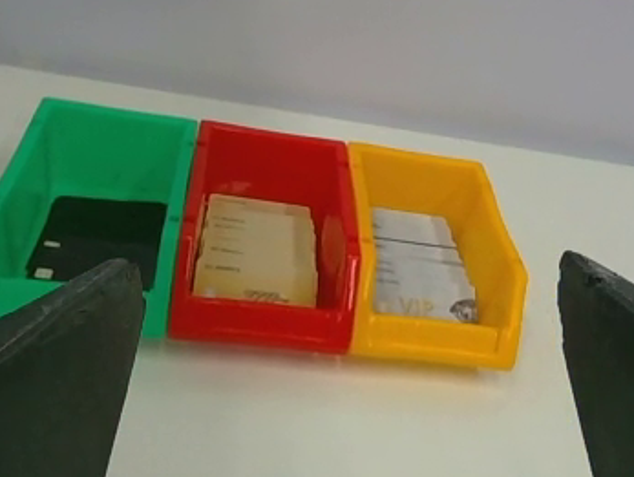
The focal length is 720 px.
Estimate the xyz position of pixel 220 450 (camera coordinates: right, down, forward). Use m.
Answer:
(-0.058, 0.128, 0.445)

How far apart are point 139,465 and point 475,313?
10.30 inches

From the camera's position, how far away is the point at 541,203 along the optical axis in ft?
2.34

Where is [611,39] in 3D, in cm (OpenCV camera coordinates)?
(31.0, -21.0, 72.5)

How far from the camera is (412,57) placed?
0.73 m

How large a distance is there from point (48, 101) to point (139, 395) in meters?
0.24

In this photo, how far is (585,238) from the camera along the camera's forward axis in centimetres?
68.1

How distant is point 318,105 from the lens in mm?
769

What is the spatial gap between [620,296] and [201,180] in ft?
1.39

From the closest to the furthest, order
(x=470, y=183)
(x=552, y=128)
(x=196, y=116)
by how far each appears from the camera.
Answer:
(x=470, y=183)
(x=196, y=116)
(x=552, y=128)

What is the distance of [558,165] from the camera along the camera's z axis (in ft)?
2.54

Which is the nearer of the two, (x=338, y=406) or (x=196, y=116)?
(x=338, y=406)

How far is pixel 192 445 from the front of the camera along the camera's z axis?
44.5 centimetres

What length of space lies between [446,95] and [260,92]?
0.20m

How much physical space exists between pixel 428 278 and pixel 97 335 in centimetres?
45.2

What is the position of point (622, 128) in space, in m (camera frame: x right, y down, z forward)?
(0.350, -0.126, 0.798)

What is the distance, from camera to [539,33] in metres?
0.72

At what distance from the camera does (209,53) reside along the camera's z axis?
0.73 m

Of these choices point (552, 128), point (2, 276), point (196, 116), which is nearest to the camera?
point (2, 276)

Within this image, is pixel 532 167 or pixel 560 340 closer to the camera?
pixel 560 340

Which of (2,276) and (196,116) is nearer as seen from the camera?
(2,276)

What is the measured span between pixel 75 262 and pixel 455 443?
0.976 feet

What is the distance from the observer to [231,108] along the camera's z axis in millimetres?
747
